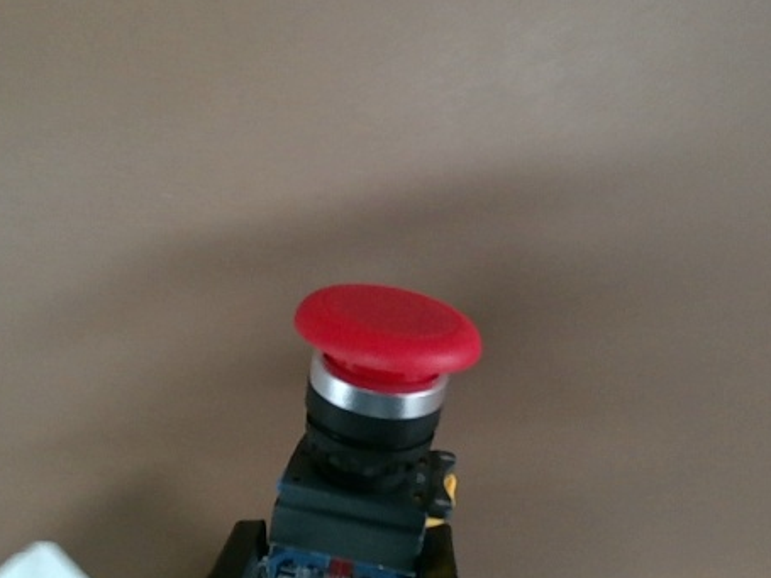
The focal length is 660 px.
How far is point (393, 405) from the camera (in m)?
0.134
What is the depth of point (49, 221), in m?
0.435
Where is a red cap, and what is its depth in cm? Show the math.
Pixel: (387, 339)
Edge pixels: (307, 339), (480, 339)
Apparent size = 480 - 307 = 173 px
Actual size ≈ 3.7 cm
Depth = focal length · actual size / apparent size = 660 · 3.7 / 173 = 14.1 cm
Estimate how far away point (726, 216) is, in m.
0.377
